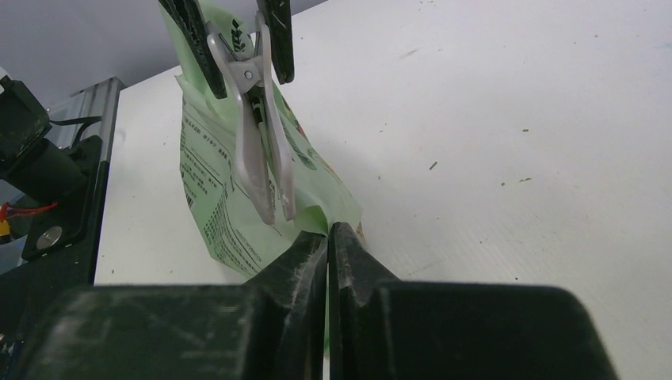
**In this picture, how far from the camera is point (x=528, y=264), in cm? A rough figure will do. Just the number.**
24

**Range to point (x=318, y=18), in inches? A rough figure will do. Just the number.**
23

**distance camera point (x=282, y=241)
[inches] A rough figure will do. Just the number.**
8

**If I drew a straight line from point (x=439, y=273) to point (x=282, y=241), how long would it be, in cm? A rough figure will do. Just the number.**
12

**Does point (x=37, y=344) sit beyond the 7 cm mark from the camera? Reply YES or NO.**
NO

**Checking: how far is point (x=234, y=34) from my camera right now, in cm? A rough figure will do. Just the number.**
16

